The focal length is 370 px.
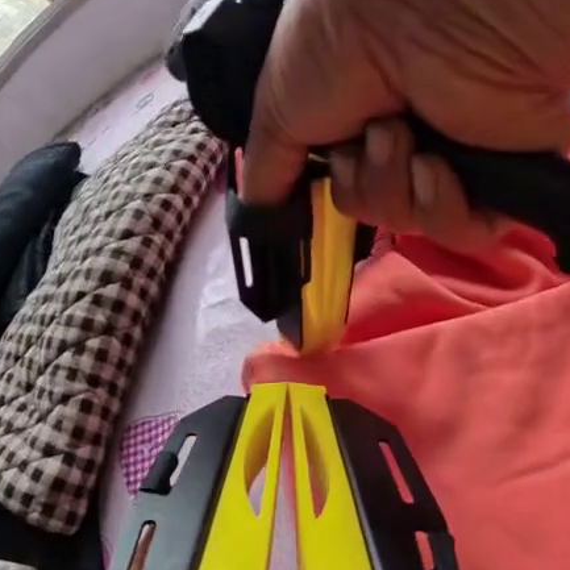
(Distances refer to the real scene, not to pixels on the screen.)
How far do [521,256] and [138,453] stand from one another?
34.5cm

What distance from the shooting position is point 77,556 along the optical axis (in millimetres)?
233

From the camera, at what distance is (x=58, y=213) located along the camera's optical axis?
730 millimetres

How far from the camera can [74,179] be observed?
816mm

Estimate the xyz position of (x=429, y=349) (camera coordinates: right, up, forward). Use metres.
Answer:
(0.084, -0.034, 0.204)

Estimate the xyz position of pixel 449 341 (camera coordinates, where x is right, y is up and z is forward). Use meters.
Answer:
(0.096, -0.028, 0.203)

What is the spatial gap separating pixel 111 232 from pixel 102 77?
1.545 m

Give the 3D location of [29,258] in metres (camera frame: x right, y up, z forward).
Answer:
(-0.480, 0.079, 0.619)

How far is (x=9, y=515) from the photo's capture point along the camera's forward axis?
27.1 cm

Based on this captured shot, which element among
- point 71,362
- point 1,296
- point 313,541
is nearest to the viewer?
point 313,541

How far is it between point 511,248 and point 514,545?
177mm

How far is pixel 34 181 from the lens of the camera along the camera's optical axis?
71.1 centimetres

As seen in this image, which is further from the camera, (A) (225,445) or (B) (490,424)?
(B) (490,424)

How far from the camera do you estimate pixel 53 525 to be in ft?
0.730

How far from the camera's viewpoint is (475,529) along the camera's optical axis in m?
0.138

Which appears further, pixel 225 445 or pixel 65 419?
pixel 65 419

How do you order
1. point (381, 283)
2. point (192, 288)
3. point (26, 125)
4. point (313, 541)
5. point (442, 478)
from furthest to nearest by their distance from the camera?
point (26, 125) > point (192, 288) > point (381, 283) > point (442, 478) > point (313, 541)

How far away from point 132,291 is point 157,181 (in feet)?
0.432

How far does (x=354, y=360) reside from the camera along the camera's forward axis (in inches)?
8.39

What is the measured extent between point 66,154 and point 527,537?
1.046 metres

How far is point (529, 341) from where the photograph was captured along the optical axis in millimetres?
186

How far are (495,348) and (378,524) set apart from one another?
0.530 ft
